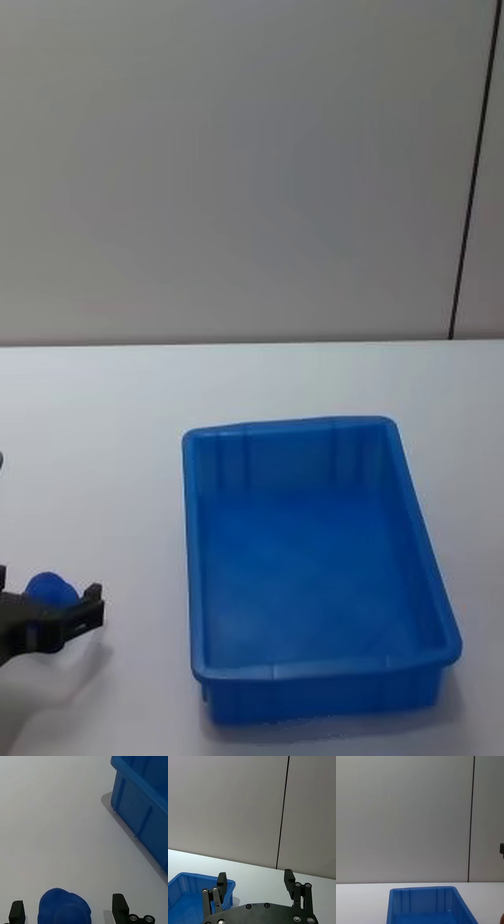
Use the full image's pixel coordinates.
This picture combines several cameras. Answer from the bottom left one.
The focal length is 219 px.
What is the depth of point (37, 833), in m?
0.261
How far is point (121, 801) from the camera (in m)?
0.259
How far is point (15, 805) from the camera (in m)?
0.288
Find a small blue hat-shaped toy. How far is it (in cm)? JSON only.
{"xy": [64, 919], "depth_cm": 16.4}
